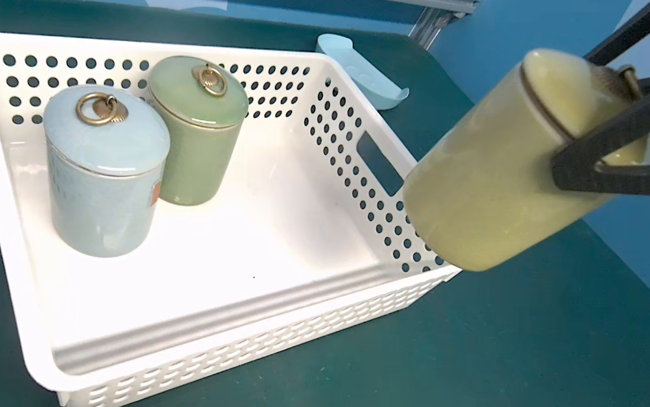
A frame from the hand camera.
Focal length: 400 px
The surface at [314, 332] and the surface at [391, 22] sit about 65.4 cm from each other.
Along the depth axis, the surface at [391, 22] lies beyond the surface at [551, 198] by 59.6 cm.
The surface at [514, 83] has a depth from the camera of 22.8 cm.
In camera coordinates, the surface at [357, 349] has a depth of 32.9 cm.
The range from the camera to the surface at [16, 103] is 29.0 cm.
The real-world distance between the surface at [357, 349] and the surface at [582, 384] is approximately 24.8 cm.
